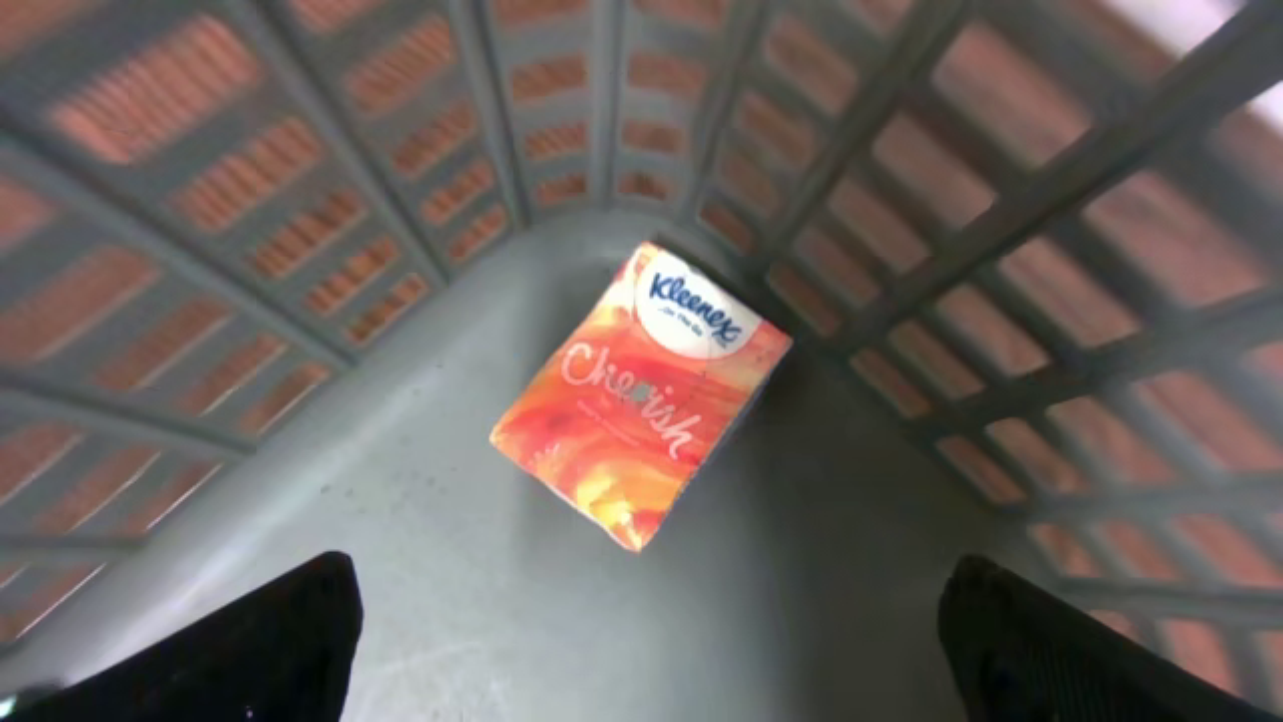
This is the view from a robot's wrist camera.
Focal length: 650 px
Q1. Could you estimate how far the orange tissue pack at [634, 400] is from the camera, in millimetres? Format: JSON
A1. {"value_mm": 174}

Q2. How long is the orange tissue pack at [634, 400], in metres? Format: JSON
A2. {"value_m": 0.071}

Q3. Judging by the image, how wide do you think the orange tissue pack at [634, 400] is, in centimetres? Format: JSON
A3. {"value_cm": 4.9}

